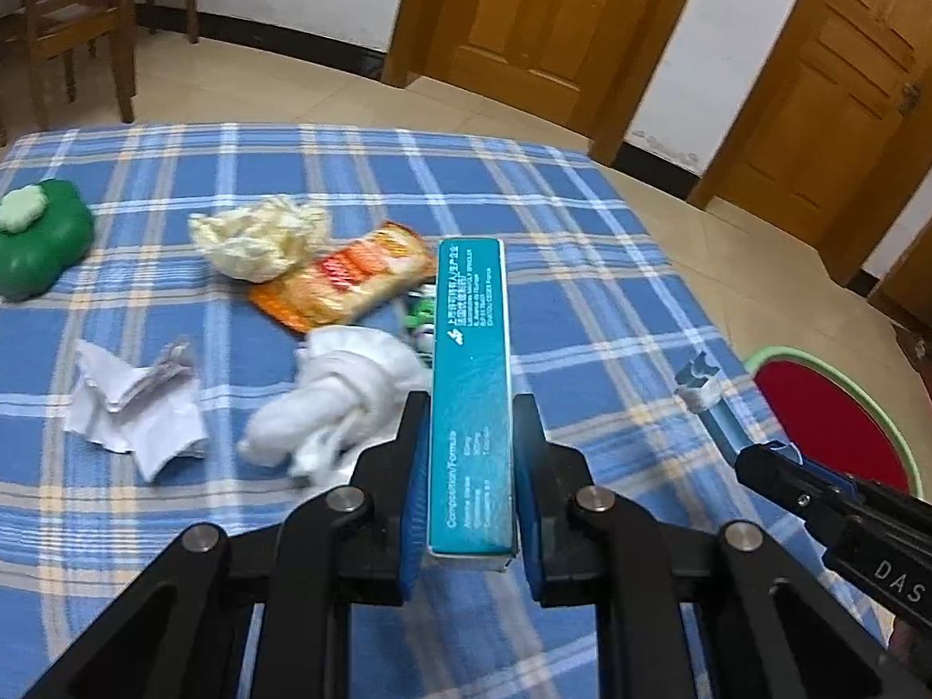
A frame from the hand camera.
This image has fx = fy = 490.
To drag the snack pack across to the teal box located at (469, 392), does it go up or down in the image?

down

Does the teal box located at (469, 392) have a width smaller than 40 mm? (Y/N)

Y

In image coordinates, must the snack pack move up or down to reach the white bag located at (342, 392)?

down

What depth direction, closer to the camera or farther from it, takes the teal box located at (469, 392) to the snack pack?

farther

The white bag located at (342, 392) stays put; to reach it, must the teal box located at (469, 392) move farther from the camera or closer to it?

farther

